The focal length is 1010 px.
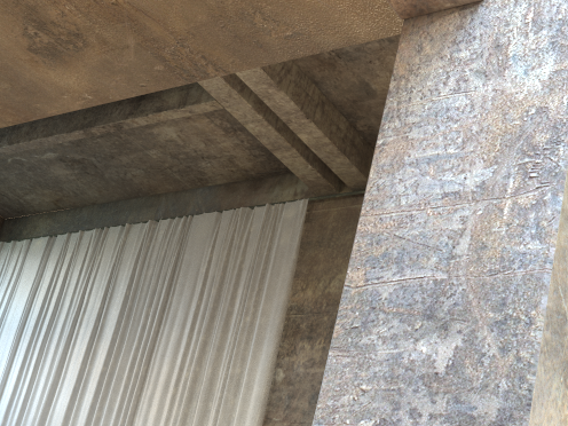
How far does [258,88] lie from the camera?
14.3m

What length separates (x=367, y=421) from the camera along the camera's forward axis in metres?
2.92

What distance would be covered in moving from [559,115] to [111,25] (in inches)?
106

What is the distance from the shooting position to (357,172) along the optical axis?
15.5 meters

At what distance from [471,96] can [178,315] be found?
13803 millimetres

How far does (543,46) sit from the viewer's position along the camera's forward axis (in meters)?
3.28

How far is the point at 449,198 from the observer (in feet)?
10.4

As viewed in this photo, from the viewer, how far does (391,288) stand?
3.13 m

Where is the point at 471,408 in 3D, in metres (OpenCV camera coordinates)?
(0.52, 0.54, 2.73)

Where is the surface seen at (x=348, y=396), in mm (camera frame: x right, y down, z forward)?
(192, 552, 3010)

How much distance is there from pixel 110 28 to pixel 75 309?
543 inches

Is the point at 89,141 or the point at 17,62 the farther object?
the point at 89,141

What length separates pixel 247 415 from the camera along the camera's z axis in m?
14.8

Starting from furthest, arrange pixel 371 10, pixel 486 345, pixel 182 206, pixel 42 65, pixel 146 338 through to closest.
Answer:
1. pixel 182 206
2. pixel 146 338
3. pixel 42 65
4. pixel 371 10
5. pixel 486 345

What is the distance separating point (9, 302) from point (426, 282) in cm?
1773

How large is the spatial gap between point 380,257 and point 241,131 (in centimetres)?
1331

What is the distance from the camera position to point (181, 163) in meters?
17.8

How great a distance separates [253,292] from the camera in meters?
16.0

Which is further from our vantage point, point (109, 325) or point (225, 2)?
point (109, 325)

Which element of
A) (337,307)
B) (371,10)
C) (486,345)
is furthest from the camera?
(337,307)

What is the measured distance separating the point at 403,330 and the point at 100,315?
15.5 m

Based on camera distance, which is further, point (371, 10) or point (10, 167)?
point (10, 167)

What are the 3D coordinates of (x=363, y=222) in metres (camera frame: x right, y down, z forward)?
(0.26, 0.03, 3.35)
